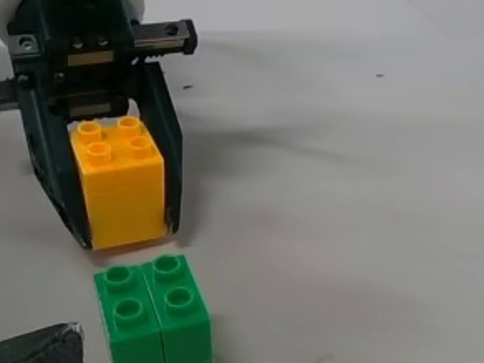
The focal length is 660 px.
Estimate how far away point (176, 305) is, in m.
0.19
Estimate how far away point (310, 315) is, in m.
0.24
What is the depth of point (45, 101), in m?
0.26
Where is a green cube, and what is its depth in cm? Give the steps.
Position in the image: (130, 315)
Opposite edges: (104, 327), (156, 316)
Size in pixels = √((156 - 104)² + (327 - 316)²) = 53 px
Physical size ≈ 1.5 cm
Depth = focal length · physical size / size in pixels = 660 · 1.5 / 53 = 18.7 cm
